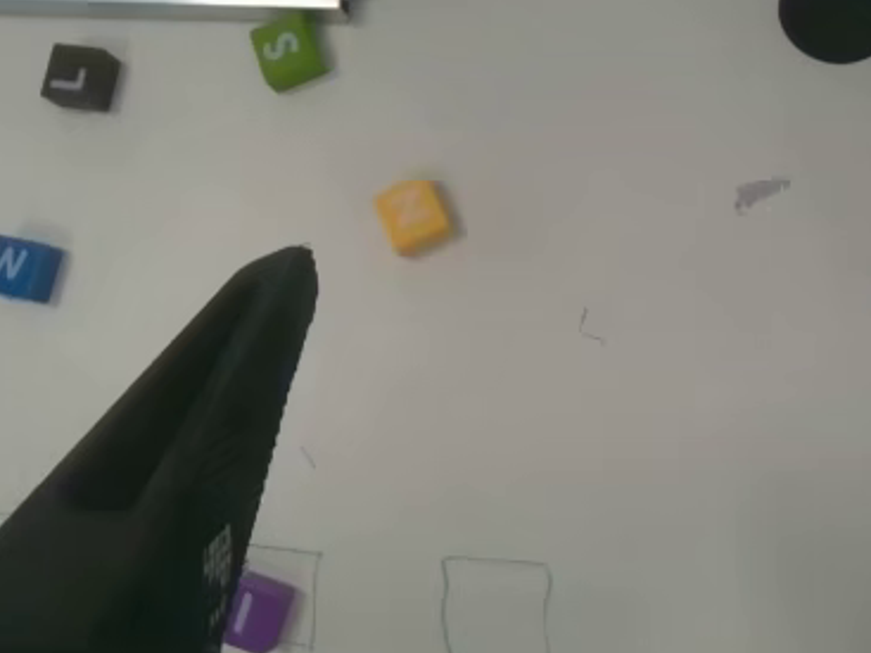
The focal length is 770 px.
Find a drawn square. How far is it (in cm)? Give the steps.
Pixel: (499, 590)
Endpoints: (442, 615), (547, 615)
Size in the image = 547 - 442 = 105 px
Physical size: about 4.8 cm
Distance = focal length * physical size / size in the image = 770 * 4.8 / 105 = 35.2 cm
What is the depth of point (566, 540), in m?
0.354
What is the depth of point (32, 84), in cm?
41.5
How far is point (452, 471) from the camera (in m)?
0.363
